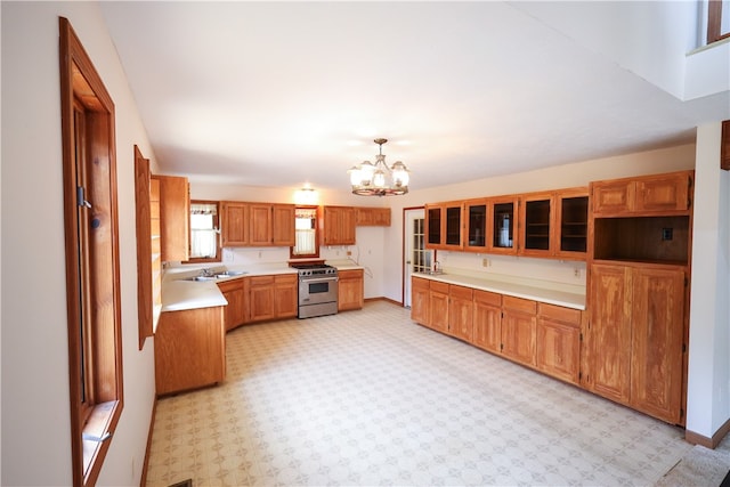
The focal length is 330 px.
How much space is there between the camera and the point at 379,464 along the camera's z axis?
7.54 ft

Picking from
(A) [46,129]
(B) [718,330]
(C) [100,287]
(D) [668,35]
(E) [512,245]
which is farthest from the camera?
(E) [512,245]

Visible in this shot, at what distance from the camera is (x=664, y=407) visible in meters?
2.75

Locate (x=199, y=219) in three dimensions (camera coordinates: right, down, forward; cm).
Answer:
(-288, -42, 567)

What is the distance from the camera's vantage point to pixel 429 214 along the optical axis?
5.63 m

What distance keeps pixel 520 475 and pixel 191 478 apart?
2.21m

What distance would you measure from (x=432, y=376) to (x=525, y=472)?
1.47m

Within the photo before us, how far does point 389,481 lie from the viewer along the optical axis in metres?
2.14

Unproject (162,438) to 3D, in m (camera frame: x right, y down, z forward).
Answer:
(-1.60, 1.54, 2.58)

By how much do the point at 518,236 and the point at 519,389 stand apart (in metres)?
1.80

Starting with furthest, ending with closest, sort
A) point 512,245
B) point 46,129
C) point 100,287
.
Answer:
1. point 512,245
2. point 100,287
3. point 46,129

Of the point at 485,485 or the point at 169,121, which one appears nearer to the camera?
the point at 485,485

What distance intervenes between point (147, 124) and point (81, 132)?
1.45 metres

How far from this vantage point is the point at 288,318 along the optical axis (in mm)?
6062

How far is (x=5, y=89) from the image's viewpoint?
62 centimetres

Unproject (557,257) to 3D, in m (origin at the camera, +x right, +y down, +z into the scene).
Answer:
(2.18, 0.16, 3.70)

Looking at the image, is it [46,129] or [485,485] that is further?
[485,485]

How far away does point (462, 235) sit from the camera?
4926 mm

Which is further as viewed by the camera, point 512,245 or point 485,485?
point 512,245

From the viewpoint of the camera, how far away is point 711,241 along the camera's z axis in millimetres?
2445

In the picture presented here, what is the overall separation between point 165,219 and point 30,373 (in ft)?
8.51

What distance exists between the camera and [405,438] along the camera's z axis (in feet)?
8.48

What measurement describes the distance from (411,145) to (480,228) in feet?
7.03
